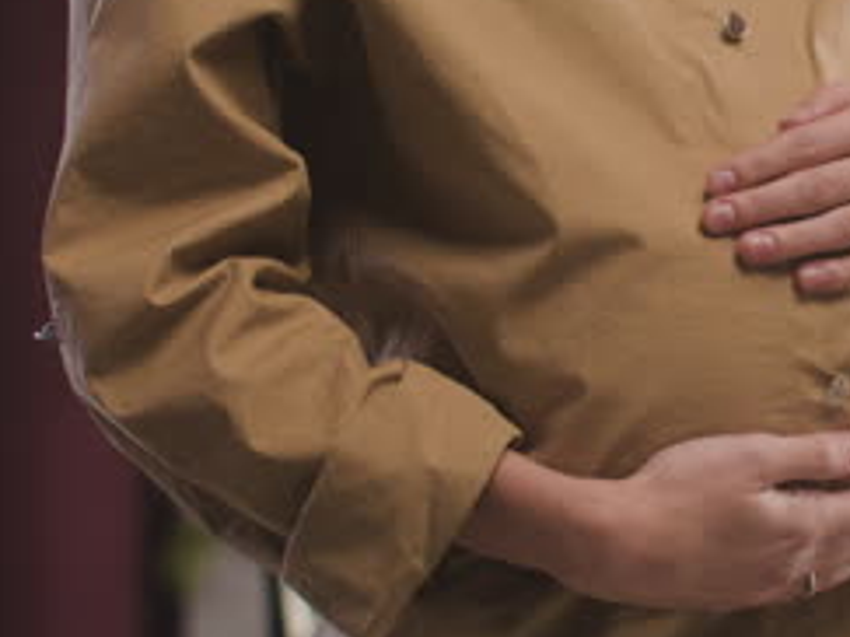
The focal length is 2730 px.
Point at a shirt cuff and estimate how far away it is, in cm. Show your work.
Position in the image: (393, 498)
Edge pixels: (323, 614), (459, 383)
Apparent span = sqrt((459 - 323)^2 + (614 - 383)^2) = 268 px
Physical span ≈ 12.5 cm
Distance from the camera = focal length * physical span / apparent span = 2730 * 12.5 / 268 = 127.3 cm
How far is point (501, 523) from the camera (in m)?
1.288
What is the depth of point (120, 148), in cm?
128.0
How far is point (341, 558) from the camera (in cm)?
127.7
